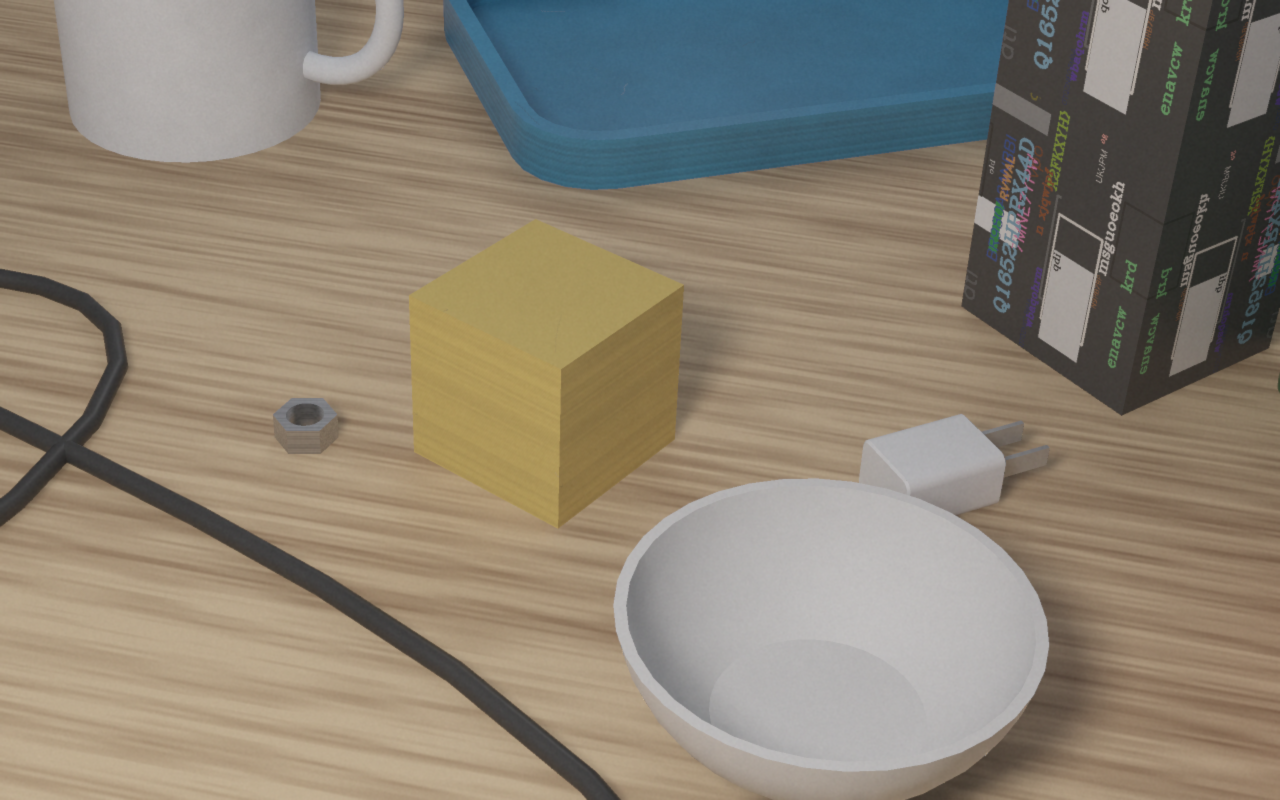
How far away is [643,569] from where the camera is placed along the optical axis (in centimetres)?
50.2

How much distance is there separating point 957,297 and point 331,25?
293 mm

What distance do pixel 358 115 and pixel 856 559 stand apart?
313 mm

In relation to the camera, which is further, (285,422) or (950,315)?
(950,315)

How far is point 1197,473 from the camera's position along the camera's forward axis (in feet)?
1.965

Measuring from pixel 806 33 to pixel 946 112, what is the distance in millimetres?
96

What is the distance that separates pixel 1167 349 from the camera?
61.6cm

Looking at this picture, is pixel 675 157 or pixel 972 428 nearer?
pixel 972 428

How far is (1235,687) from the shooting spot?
52.6cm

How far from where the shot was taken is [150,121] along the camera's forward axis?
71.4 centimetres

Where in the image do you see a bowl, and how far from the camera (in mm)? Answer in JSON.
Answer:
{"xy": [829, 638], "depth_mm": 528}

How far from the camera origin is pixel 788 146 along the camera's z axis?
73.3 cm

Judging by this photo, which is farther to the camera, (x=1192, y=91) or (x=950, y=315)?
(x=950, y=315)

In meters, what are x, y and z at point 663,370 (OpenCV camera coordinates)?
(0.007, -0.008, 0.580)

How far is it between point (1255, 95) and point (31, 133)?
1.388ft

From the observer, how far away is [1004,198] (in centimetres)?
63.1

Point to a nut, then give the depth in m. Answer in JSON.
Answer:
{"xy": [305, 426], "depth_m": 0.587}

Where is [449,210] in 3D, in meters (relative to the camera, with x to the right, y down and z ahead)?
(-0.065, -0.065, 0.703)

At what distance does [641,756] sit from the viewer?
1.634 feet
